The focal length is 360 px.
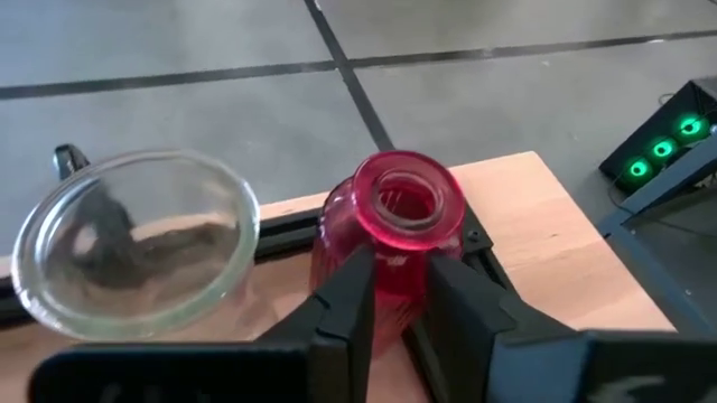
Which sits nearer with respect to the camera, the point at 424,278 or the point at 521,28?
the point at 424,278

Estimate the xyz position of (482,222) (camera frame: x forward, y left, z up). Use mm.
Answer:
(269, -86, -15)

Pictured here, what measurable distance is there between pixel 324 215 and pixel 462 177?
0.647ft

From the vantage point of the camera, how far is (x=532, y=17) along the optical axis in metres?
2.33

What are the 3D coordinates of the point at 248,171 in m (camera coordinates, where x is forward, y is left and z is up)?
(1.278, 0.413, 0.107)

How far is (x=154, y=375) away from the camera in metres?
0.04

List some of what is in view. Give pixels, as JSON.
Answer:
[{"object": "red vase", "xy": [394, 213]}]

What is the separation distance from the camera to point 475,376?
0.07 meters

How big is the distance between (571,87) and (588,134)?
0.37 meters

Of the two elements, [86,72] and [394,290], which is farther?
[86,72]

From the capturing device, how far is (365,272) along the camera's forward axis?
8.6 cm

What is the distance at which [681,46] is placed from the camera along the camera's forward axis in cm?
246.6

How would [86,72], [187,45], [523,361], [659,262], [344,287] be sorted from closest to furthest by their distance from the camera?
[523,361] → [344,287] → [659,262] → [86,72] → [187,45]

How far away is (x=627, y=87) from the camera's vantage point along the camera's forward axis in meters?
2.05

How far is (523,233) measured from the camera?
270 mm

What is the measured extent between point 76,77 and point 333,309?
1.76 metres

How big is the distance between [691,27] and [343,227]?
12.285 feet

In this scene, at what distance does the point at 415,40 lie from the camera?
1942mm
